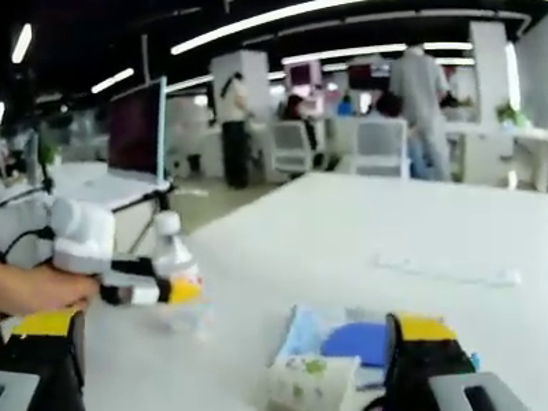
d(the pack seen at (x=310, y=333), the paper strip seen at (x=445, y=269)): 12 inches
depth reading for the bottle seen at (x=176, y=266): 13 inches
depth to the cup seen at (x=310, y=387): 9 inches
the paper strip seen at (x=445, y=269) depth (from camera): 18 inches
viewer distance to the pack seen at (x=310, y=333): 14 inches
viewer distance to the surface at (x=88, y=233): 9 inches
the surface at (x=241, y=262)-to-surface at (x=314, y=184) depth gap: 19 inches
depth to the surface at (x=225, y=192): 151 inches
